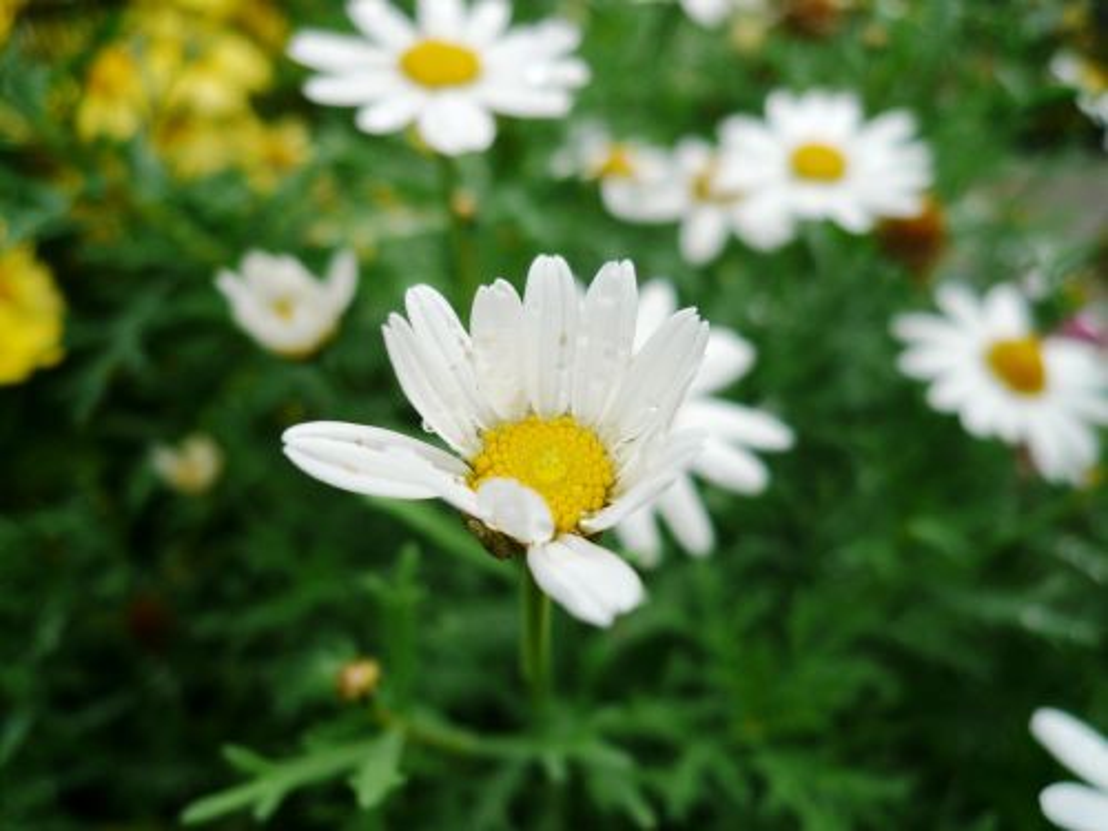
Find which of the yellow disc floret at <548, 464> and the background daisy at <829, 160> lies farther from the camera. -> The background daisy
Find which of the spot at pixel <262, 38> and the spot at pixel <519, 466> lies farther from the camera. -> The spot at pixel <262, 38>
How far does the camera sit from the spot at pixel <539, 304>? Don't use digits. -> Fifteen centimetres
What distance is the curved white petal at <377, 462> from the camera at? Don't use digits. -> Fourteen centimetres
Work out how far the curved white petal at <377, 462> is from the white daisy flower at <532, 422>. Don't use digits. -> Two centimetres
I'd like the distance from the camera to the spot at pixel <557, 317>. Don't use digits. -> Fifteen centimetres
